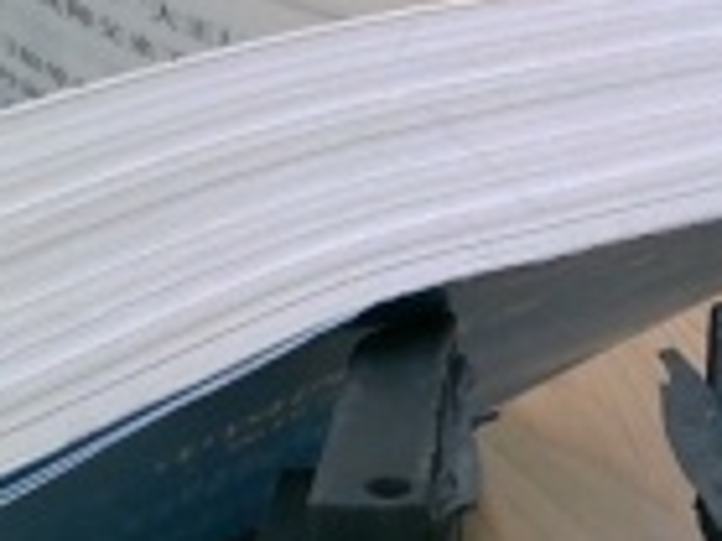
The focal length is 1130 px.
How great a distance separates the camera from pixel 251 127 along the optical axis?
0.382 ft

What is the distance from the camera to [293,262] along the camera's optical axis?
114 millimetres

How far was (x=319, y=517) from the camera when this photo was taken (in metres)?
0.07

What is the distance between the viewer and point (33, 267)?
0.11 metres

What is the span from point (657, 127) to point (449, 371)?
0.04 m

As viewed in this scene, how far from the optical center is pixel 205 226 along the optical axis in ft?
0.38

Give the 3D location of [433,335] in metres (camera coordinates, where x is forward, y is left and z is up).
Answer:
(0.100, -0.007, -0.006)

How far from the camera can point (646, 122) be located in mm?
119

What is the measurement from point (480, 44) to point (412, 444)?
0.06 meters

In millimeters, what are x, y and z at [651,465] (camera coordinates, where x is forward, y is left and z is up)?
(309, -82, -55)

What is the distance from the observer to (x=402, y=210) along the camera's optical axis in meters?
0.12

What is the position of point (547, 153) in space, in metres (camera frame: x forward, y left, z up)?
(0.117, -0.020, 0.012)

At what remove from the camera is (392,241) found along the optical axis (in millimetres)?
112

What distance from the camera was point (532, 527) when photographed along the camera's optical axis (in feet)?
0.97
